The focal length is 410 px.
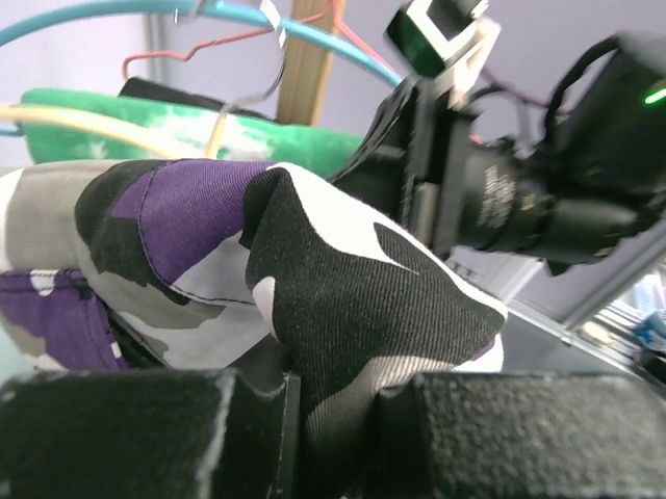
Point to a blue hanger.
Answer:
(60, 16)

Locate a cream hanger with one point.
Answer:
(104, 123)

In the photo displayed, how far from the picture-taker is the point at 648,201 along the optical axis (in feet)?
0.722

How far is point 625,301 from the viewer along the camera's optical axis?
94.1 cm

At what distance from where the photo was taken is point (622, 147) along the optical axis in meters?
0.188

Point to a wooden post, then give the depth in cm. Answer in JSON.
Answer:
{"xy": [310, 88], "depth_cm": 41.4}

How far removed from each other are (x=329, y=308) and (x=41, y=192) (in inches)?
5.27

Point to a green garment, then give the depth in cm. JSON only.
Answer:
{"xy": [259, 141], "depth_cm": 30.7}

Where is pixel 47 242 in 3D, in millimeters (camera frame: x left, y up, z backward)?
(103, 4, -144)

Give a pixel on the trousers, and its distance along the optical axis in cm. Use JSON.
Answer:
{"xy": [312, 270], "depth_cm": 8.2}

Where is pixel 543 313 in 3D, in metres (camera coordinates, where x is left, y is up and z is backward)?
(-0.434, -0.127, -0.846)

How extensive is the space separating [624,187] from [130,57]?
2.919 feet

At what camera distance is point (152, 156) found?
306 millimetres

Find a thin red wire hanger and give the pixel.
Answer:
(156,55)

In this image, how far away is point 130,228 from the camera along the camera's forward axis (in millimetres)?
120

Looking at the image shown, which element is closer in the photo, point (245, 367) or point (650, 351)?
point (245, 367)

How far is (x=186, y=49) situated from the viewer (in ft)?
2.731

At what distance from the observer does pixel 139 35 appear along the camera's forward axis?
0.844 meters

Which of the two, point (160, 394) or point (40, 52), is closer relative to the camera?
point (160, 394)

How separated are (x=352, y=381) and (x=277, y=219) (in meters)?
0.040

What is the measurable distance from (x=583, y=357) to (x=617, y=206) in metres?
0.713

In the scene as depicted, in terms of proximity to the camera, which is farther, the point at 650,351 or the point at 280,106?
the point at 650,351

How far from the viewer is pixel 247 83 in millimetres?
790
